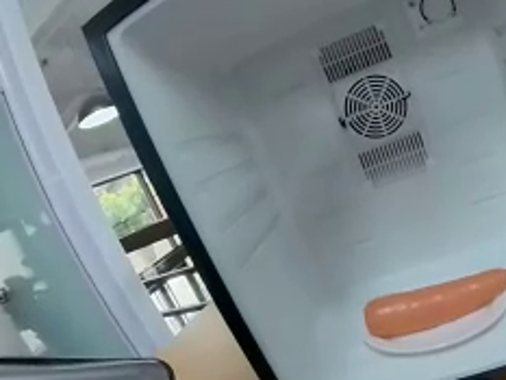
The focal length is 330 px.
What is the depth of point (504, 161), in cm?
42.6
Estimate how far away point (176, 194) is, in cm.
28.5
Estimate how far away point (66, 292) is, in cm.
130.3
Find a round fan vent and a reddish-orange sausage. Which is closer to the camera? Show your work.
Round fan vent: at (372, 107), depth ≈ 43.2 cm
Reddish-orange sausage: at (435, 315), depth ≈ 37.1 cm
Comparison: 37.1 < 43.2
Closer: reddish-orange sausage
